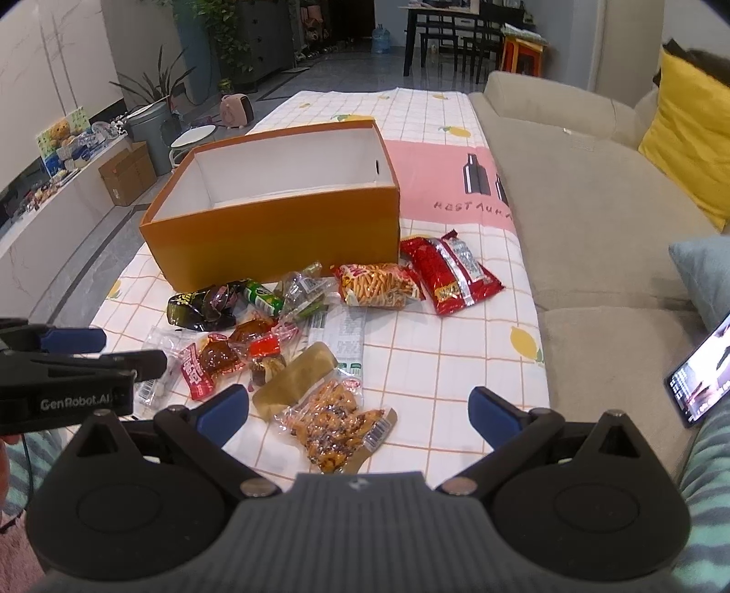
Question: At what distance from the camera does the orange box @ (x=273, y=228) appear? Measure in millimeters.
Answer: approximately 342 mm

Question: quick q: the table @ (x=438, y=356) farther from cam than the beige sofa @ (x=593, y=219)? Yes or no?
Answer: no

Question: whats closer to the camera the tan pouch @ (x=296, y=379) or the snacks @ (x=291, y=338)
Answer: the tan pouch

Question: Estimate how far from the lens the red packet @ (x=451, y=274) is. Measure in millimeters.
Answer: approximately 367 mm

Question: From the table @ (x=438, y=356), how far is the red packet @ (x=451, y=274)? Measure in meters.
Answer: approximately 0.096 m

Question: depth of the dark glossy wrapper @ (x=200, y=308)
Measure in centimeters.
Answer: approximately 36.2 cm

